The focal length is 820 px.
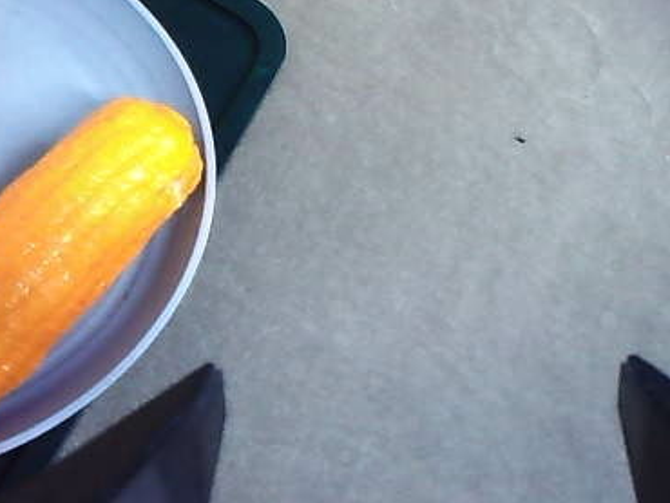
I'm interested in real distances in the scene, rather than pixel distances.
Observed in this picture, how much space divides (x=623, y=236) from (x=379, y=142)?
0.420 feet

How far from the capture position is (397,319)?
0.340 meters

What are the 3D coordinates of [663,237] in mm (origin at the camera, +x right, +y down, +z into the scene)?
(161, -6, 390)

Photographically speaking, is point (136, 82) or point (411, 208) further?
point (411, 208)

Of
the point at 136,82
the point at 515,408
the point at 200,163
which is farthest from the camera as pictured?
the point at 515,408

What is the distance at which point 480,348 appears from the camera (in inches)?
13.63

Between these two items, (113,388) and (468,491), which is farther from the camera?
(468,491)

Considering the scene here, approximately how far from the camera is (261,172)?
1.129 ft

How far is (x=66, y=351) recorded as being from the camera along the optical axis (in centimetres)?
29.6

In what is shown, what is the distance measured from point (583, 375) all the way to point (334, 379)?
11.3 cm

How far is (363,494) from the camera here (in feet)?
1.041

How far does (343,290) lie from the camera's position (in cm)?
33.8

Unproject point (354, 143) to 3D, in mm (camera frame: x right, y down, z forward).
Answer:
(8, -47, 359)

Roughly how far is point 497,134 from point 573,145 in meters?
0.042

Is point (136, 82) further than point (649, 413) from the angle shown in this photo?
Yes

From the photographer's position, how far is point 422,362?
33.8cm

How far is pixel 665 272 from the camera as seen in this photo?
15.12 inches

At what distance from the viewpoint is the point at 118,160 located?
0.922 feet

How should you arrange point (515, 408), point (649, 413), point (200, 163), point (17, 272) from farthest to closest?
1. point (515, 408)
2. point (200, 163)
3. point (17, 272)
4. point (649, 413)

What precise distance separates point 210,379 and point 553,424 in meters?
0.256

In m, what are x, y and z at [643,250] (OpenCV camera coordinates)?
(0.148, 0.000, 0.385)

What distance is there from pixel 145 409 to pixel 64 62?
0.826ft

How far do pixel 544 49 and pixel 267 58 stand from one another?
0.146 m
